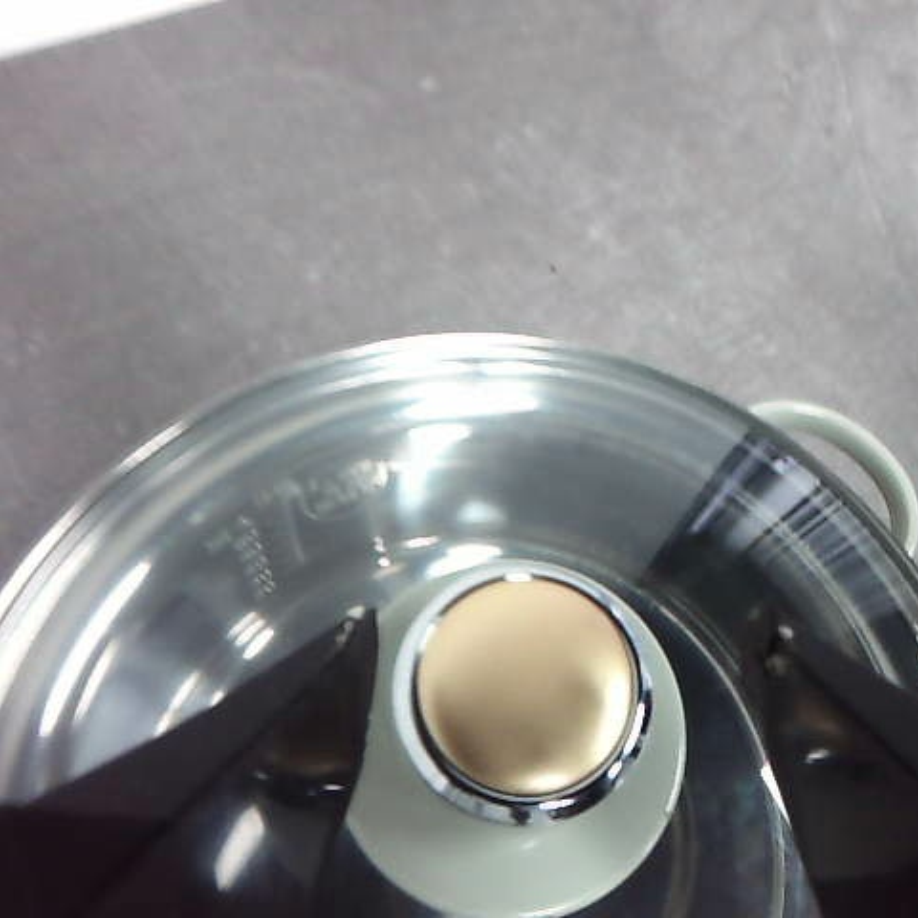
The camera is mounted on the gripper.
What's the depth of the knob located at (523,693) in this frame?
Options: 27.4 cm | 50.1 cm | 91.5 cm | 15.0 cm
15.0 cm
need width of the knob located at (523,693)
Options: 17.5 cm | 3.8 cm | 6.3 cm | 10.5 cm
3.8 cm
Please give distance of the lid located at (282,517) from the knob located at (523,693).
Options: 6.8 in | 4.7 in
4.7 in
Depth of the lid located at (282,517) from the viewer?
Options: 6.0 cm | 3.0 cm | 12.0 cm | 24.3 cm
24.3 cm
